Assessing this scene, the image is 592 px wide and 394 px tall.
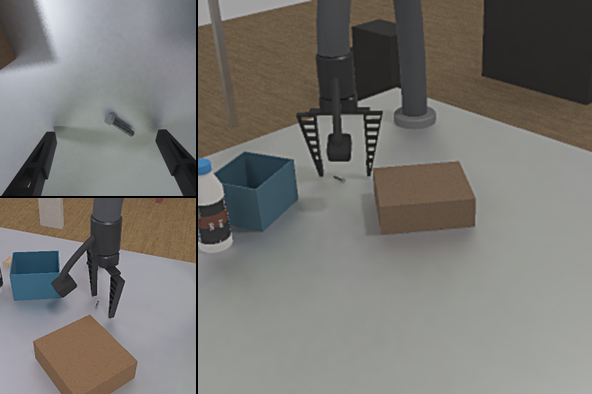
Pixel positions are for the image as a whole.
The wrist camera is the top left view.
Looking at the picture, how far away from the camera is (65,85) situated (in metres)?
0.105

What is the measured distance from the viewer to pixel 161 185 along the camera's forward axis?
0.562 ft

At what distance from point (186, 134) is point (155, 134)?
0.026 meters

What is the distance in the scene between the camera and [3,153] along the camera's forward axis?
13.9 centimetres

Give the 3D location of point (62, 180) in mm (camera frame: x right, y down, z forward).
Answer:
(-38, 87, 163)

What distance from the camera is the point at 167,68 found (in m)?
0.100

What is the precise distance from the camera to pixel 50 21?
84 millimetres

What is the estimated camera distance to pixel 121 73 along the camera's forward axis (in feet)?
0.331

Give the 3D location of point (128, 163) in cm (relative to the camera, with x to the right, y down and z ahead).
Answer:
(3.0, 6.4, 15.0)

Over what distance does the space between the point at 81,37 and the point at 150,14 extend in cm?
3.9

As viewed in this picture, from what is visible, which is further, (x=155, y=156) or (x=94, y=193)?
(x=94, y=193)

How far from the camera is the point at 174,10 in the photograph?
0.083m

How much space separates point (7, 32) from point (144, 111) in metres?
0.104

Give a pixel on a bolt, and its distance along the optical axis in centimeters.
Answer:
(118, 124), 11.6 centimeters

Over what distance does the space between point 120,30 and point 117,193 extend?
0.575 feet

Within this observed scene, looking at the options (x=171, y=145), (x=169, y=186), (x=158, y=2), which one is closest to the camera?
(x=158, y=2)

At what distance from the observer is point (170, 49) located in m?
0.093
